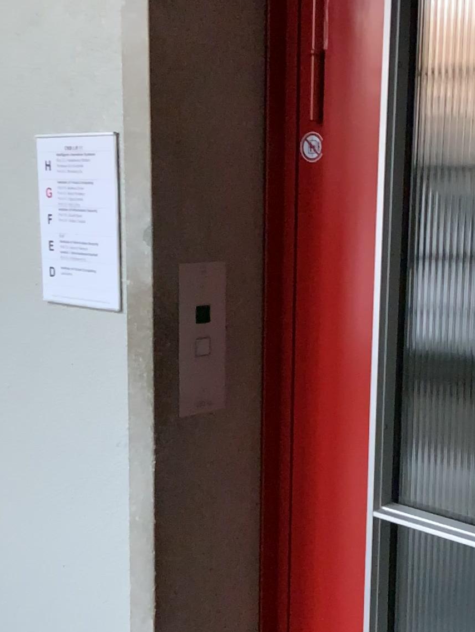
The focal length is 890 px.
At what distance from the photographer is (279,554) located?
168cm

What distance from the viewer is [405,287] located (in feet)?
6.54

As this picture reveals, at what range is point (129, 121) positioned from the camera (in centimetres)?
144

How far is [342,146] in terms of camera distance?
1480 millimetres

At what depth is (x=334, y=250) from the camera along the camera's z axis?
1507 millimetres

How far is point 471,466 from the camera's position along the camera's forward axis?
2.48m

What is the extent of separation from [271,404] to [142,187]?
1.55 ft

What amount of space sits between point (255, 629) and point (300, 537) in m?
0.20

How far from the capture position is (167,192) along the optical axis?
1.43m

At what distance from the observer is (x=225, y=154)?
1.50 meters

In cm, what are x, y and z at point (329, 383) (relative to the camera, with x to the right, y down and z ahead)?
(16, 12, 154)

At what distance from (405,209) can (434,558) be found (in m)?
1.08

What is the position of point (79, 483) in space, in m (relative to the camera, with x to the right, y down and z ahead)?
(-0.29, 0.31, 1.67)

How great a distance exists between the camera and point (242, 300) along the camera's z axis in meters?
1.56

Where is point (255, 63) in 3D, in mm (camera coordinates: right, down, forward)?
(30, -430, 1516)

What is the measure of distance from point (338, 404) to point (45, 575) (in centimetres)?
70
